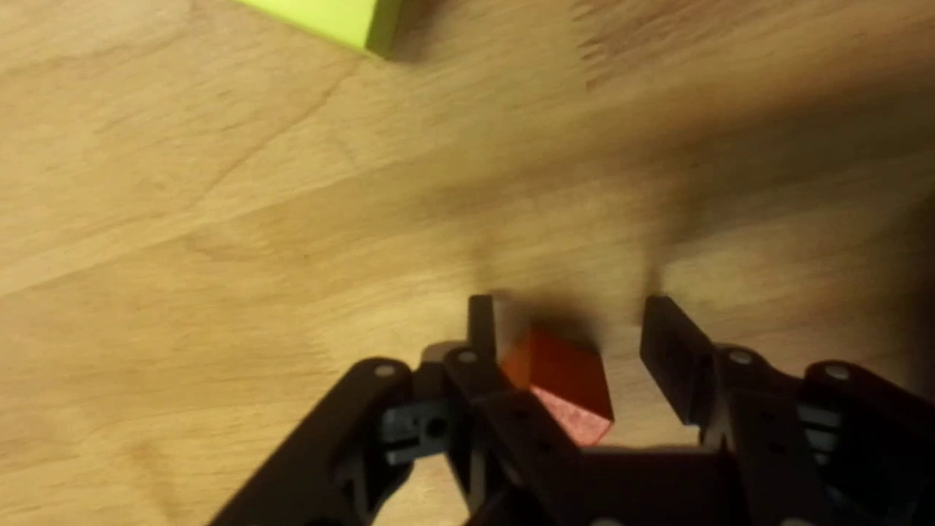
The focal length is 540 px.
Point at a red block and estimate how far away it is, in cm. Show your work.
Location: (550, 367)
Edge pixels: (523, 338), (612, 422)
Size in the image = √((612 − 523)² + (422 − 338)²) = 122 px
Actual size ≈ 3.8 cm
Distance = focal length × actual size / size in the image = 540 × 3.8 / 122 = 16.8 cm
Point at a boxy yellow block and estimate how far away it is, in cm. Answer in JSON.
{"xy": [355, 23], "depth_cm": 11.8}
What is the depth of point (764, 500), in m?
0.07
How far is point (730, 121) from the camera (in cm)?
14.6
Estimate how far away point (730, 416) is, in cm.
9.5
